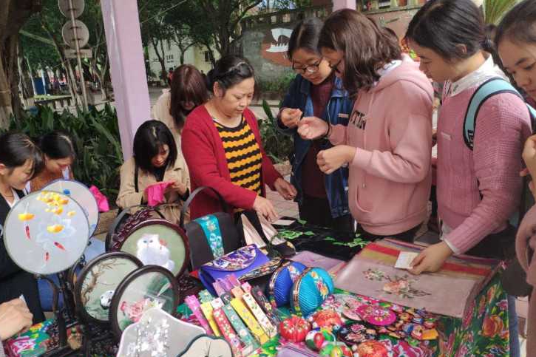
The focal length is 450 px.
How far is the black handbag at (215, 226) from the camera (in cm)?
173.8
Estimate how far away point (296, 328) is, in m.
1.291
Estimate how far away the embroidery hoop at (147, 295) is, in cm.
113.8
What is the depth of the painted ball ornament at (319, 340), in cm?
124.6
